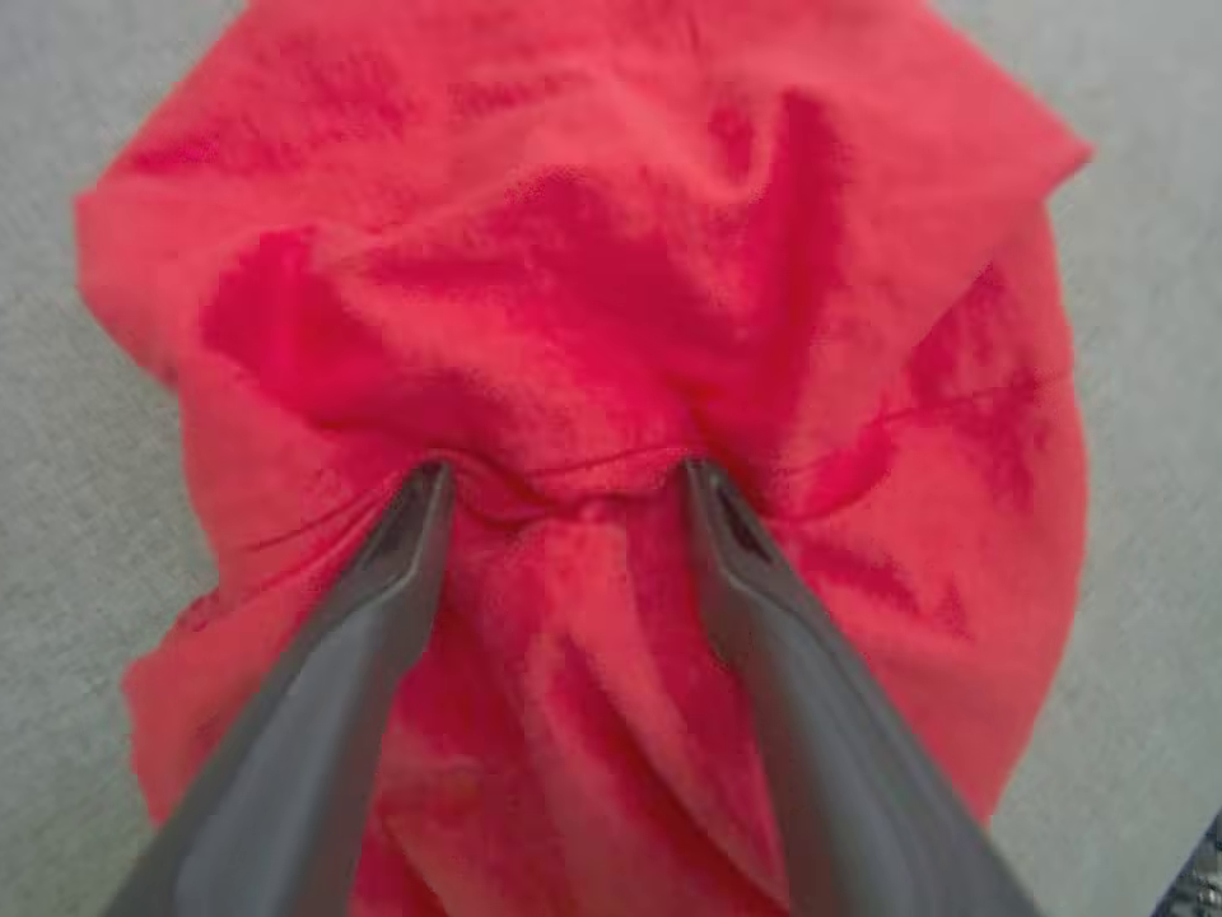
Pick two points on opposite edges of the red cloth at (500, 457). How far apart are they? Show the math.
Real size: about 14.2 cm
Edges: (185, 457), (1082, 457)
Size in pixels = 1082 - 185 = 897 px
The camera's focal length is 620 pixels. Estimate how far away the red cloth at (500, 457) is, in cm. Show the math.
Depth = focal length * real size / size in pixels = 620 * 14.2 / 897 = 9.8 cm
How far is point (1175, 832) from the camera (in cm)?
15.7
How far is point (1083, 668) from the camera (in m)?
0.157
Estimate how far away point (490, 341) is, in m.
0.098
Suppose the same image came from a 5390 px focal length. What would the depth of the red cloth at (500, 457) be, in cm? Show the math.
Depth = focal length * real size / size in pixels = 5390 * 14.2 / 897 = 85.3 cm
